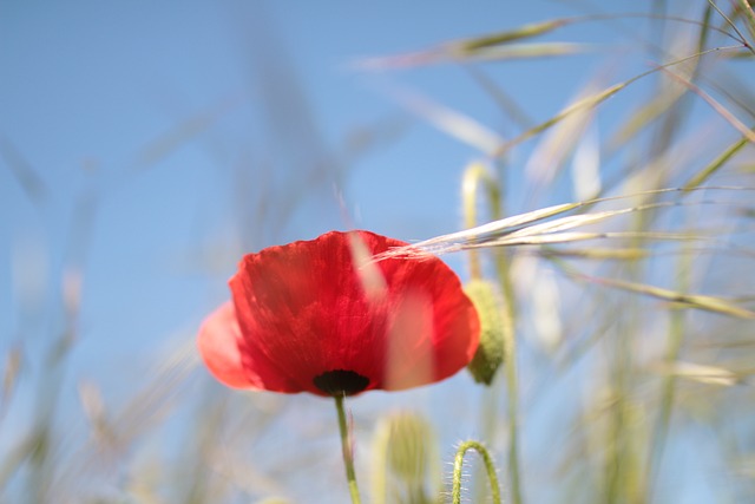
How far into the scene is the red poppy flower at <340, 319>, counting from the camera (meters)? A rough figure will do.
The red poppy flower at <340, 319> appears at a camera distance of 0.24 m.
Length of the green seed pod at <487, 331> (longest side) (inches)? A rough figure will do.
The physical length of the green seed pod at <487, 331> comes to roughly 1 in.
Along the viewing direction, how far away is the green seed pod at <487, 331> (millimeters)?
The camera is separated from the green seed pod at <487, 331> by 264 mm.
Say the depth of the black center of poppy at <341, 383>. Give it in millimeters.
The distance between the lens and the black center of poppy at <341, 383> is 247 mm.
